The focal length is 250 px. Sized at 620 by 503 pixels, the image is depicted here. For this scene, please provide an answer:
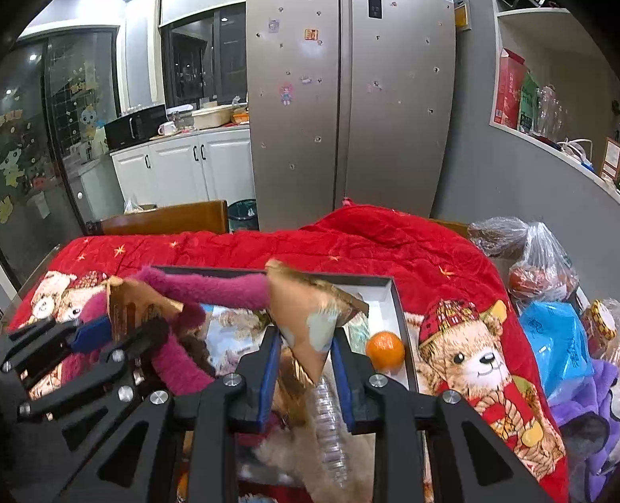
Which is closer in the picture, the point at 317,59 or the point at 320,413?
the point at 320,413

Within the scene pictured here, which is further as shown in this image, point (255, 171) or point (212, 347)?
point (255, 171)

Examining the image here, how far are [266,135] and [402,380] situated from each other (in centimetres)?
105.5

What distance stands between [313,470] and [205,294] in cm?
15.5

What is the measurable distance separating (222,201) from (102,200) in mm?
1967

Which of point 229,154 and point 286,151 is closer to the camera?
point 286,151

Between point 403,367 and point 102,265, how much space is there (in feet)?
1.615

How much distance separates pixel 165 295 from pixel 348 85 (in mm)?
1012

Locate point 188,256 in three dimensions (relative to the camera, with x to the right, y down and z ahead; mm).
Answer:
(-185, 6, 340)

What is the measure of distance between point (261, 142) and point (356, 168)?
44.4cm

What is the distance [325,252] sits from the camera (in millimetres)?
356

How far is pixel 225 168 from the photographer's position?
1487 millimetres

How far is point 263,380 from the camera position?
75mm

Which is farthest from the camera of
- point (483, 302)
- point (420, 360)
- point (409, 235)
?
point (409, 235)

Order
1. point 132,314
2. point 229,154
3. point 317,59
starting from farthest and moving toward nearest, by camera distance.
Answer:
point 229,154 > point 317,59 > point 132,314

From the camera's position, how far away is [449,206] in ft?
3.348

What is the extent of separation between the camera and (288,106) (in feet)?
2.955

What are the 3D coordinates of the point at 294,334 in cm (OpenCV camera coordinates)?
(-0.7, 3.7, 10.3)

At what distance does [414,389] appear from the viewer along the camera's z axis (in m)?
0.164

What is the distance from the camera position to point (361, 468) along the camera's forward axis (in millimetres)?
92

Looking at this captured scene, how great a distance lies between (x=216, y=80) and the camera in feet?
4.930

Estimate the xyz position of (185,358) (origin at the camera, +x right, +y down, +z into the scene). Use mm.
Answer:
(-81, 68, 132)

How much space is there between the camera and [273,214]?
4.041 ft
